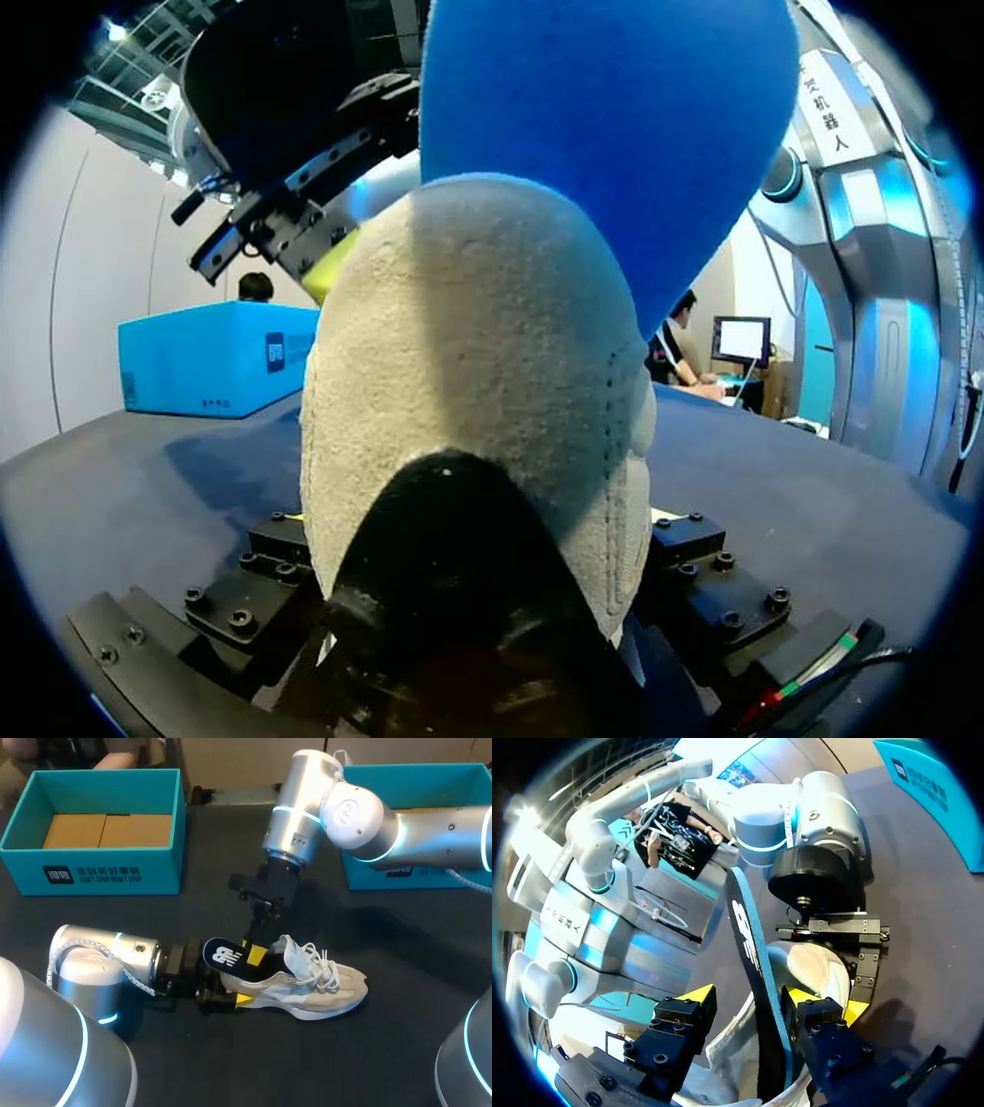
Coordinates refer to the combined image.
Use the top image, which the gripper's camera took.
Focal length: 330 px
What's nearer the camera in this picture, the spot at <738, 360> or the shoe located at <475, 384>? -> Closer: the shoe located at <475, 384>
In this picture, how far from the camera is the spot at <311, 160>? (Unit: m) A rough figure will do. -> The spot at <311, 160> sits about 0.09 m away.
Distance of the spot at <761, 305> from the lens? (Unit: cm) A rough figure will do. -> The depth is 205 cm.
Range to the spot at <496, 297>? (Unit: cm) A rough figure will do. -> The camera is 5 cm from the spot at <496, 297>.
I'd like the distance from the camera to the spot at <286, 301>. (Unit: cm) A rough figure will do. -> Maybe 227 cm.
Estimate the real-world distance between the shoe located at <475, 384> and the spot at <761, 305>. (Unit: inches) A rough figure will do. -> The distance is about 125 in.
